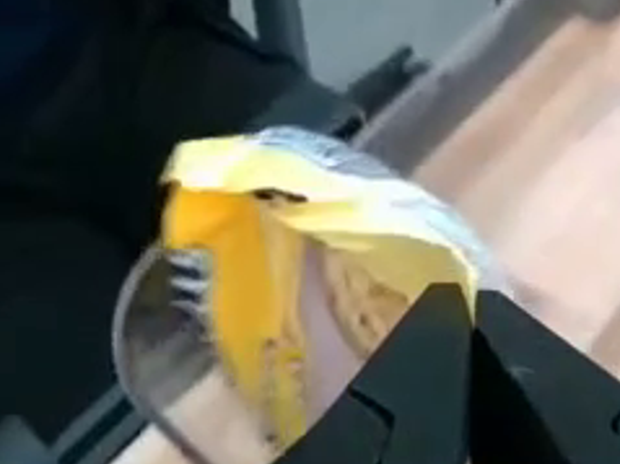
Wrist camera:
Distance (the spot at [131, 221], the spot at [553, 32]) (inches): 14.4
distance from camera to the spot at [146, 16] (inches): 27.2
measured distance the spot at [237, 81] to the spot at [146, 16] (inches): 3.6
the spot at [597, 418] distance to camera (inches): 2.7
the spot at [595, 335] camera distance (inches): 10.9
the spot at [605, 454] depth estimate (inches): 2.5
